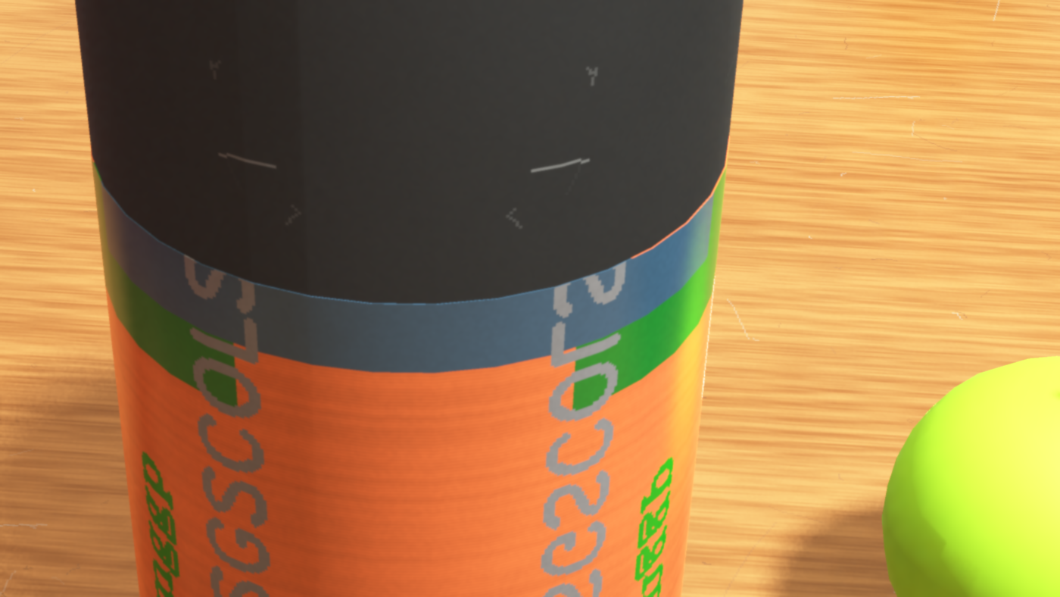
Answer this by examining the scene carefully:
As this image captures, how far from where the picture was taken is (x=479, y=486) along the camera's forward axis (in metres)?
0.23

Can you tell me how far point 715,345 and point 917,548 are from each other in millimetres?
113

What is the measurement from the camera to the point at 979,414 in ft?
1.16

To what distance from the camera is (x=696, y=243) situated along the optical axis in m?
0.23

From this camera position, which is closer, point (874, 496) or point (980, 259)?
point (874, 496)

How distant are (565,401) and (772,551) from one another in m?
0.19

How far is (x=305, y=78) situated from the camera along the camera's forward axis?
0.647 feet

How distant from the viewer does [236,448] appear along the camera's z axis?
23.0 cm

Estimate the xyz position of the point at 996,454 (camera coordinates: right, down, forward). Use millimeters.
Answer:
(80, 27, 345)

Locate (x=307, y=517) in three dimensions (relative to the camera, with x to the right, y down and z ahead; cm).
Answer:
(-2.6, 2.5, 23.1)

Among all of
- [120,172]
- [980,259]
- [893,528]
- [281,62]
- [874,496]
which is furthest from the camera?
[980,259]

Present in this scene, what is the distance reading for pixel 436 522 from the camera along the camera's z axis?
0.755 feet

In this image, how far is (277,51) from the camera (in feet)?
0.64

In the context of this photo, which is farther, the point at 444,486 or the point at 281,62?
the point at 444,486

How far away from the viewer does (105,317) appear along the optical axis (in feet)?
1.50

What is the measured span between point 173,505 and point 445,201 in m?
0.06

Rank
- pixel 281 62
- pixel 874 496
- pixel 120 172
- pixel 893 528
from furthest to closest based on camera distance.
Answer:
pixel 874 496 → pixel 893 528 → pixel 120 172 → pixel 281 62

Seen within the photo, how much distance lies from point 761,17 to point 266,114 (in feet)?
1.31

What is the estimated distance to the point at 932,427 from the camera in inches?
14.16

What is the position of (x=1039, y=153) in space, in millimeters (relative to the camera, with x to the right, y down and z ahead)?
(133, -38, 530)

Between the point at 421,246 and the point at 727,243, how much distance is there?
0.29 m

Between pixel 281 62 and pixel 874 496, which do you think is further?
pixel 874 496
